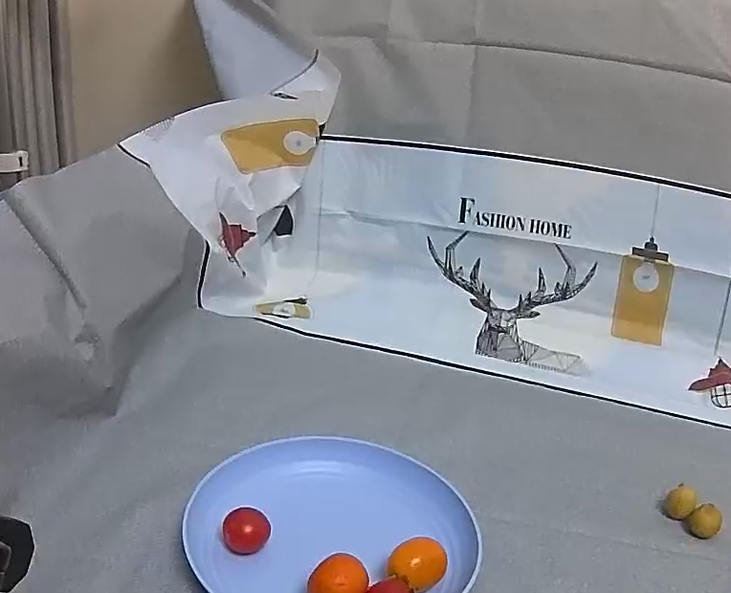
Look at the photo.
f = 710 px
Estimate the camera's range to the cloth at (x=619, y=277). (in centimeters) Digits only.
75.5
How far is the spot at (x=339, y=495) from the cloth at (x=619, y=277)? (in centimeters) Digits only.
42.9
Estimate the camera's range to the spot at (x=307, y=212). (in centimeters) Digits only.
84.0
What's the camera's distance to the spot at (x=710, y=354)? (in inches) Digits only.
28.6
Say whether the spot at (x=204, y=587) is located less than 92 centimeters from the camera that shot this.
yes
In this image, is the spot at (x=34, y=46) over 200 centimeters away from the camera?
no
